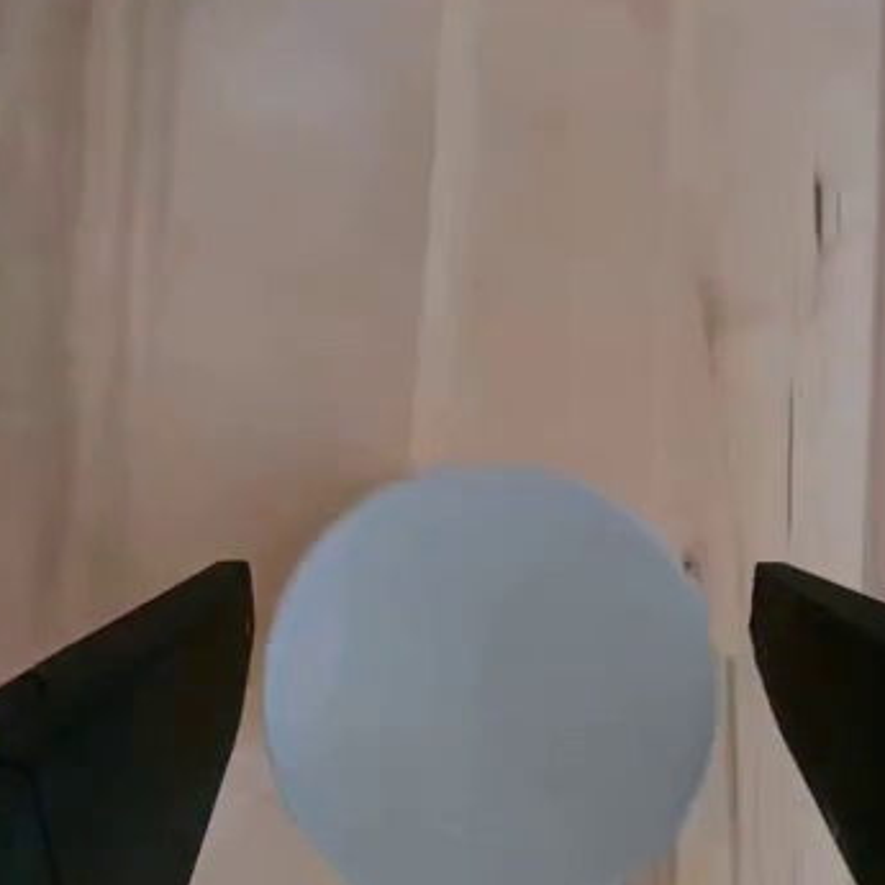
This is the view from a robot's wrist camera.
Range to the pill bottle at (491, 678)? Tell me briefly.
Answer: Approximately 8 centimetres.
